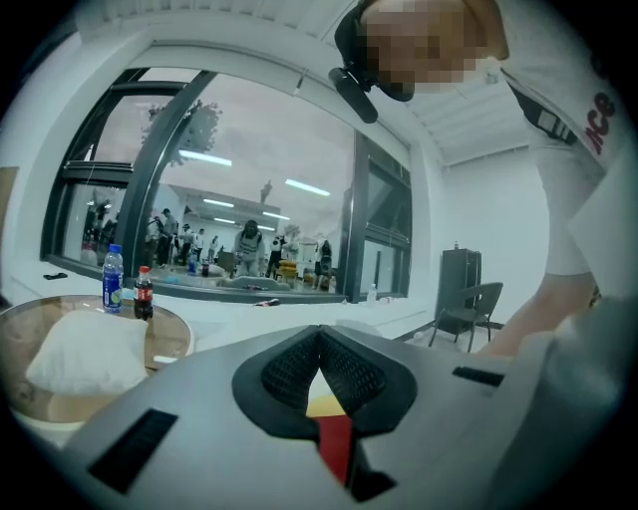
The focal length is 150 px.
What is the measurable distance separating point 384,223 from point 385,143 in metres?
1.05

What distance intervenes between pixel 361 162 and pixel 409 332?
1.72 m

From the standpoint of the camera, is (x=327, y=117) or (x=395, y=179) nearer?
(x=327, y=117)

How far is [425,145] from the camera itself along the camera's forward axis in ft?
5.95

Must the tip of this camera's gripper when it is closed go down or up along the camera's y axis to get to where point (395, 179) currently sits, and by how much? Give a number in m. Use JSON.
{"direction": "up", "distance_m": 1.012}

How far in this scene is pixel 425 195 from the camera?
1.77 m

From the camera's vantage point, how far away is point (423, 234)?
176.6 cm

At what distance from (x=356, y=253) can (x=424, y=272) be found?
1098mm

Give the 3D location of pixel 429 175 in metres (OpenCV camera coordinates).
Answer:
(1.595, -1.105, 1.735)

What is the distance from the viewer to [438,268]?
1753mm

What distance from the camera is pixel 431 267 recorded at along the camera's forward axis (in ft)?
5.36

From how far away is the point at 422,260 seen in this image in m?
1.74

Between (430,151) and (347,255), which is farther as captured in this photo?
(430,151)

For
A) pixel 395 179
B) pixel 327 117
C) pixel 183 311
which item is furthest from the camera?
pixel 395 179

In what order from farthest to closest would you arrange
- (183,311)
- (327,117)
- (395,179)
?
(395,179) > (327,117) > (183,311)

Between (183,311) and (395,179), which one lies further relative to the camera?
(395,179)

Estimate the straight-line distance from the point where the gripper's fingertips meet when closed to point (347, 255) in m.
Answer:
1.34

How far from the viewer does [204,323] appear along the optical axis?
55.6 cm

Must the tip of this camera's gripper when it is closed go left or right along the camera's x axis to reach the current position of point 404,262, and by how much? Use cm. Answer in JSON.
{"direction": "right", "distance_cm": 119.7}

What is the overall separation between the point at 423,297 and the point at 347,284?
113.8cm

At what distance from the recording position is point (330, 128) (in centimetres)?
152.9

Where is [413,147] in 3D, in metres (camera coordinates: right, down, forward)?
(1.529, -1.683, 1.891)

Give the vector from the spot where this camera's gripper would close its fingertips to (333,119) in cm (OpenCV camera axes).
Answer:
(17.9, -162.8, 131.6)

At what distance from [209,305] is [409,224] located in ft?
7.67

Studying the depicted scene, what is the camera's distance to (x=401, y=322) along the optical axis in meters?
1.11

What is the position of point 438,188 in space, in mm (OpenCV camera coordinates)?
(1885, -1006, 1892)

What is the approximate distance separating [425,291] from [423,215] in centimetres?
100.7
